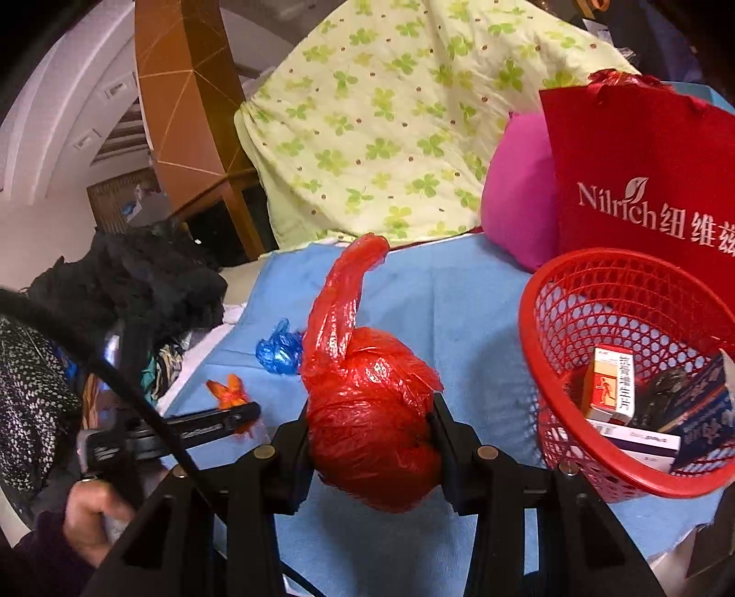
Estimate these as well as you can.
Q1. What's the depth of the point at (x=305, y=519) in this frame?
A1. Maybe 22.7 centimeters.

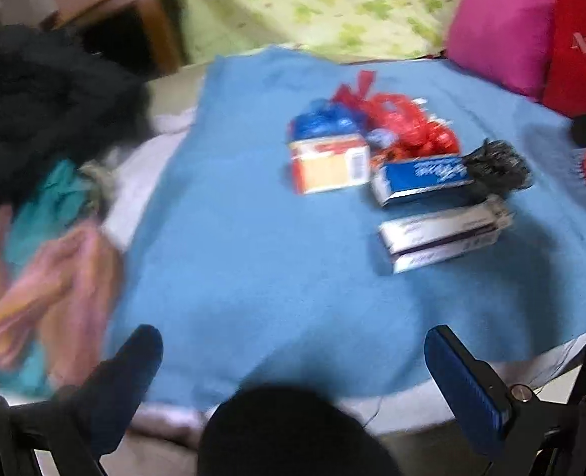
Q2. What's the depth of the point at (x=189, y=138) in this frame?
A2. Maybe 56.4 centimeters.

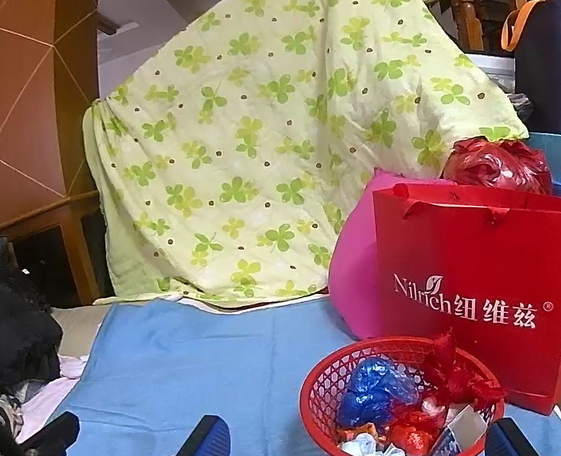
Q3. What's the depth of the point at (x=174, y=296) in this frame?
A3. Maybe 110.9 centimeters.

